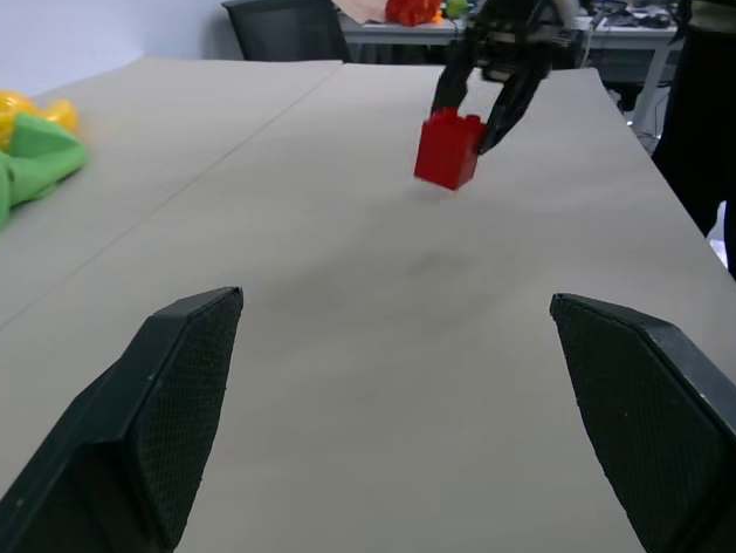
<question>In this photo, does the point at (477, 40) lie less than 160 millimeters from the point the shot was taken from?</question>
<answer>Nope.</answer>
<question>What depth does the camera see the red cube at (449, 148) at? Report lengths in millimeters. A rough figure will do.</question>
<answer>312</answer>
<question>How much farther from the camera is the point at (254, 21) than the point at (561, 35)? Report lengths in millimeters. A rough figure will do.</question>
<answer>715</answer>
